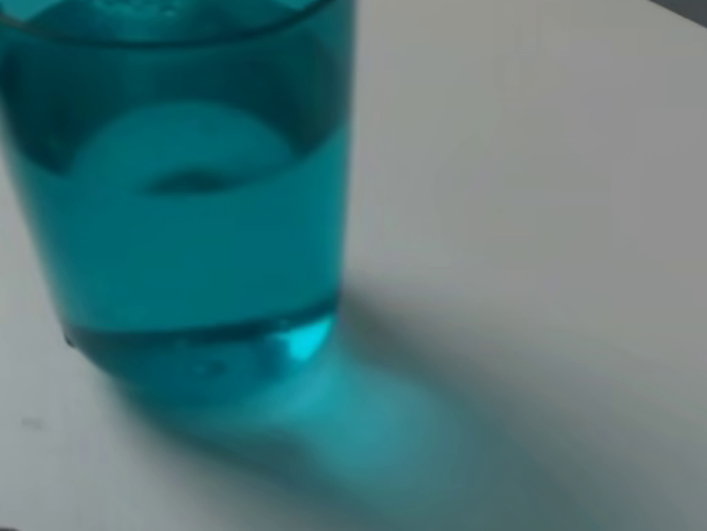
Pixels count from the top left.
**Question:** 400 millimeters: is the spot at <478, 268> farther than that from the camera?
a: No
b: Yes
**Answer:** a

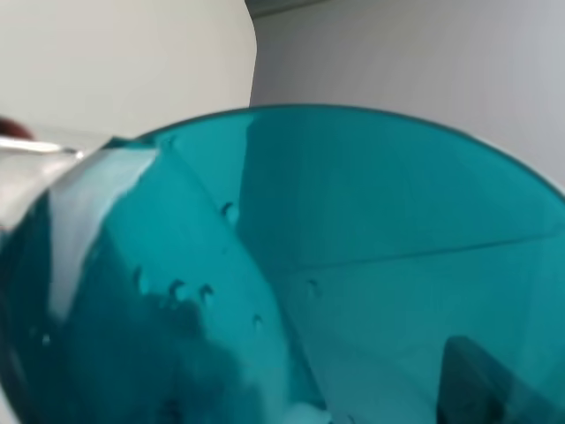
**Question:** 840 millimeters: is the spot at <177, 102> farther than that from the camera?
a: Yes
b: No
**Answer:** b

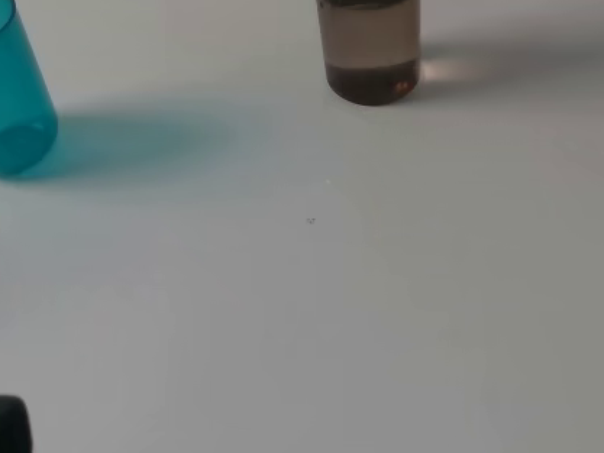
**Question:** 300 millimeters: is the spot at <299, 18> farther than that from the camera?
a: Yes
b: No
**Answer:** a

